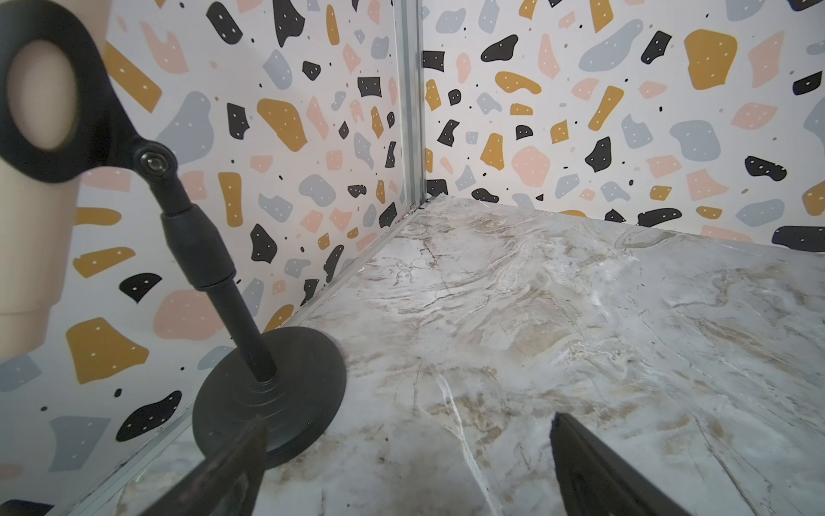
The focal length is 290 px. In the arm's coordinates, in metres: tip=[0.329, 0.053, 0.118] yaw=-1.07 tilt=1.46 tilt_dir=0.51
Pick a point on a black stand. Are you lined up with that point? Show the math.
Black stand: at (277, 394)
Going straight down, the gripper lands: below the picture
Gap right in the picture ≈ -0.104 m
Gap up in the picture ≈ 0.083 m
Picture right, in the arm's axes = (cos(yaw), sin(yaw)) = (cos(-1.07), sin(-1.07)) = (0.480, -0.877)
Picture up, in the arm's axes = (-sin(yaw), cos(yaw)) = (0.877, 0.480)
Move = gap right · picture right + gap up · picture up = -0.104 · (0.480, -0.877) + 0.083 · (0.877, 0.480) = (0.023, 0.131) m
Goal = tip + move = (0.329, 0.053) + (0.023, 0.131) = (0.352, 0.184) m
Distance to move = √(0.023² + 0.131²) = 0.133 m
Lined up (within 0.02 m)? 0.133 ≥ 0.02, so no
